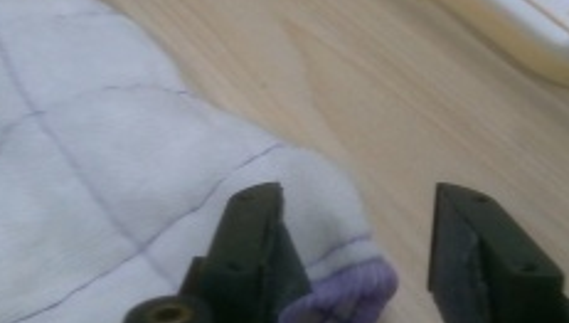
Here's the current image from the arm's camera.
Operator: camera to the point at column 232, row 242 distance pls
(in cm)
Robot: 7.5 centimeters
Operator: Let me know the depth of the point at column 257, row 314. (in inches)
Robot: 2.7 inches
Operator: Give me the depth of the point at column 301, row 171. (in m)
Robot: 0.107 meters
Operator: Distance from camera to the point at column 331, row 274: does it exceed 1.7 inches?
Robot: yes
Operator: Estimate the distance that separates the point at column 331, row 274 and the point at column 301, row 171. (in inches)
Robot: 0.9 inches
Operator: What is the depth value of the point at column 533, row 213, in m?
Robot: 0.154 meters
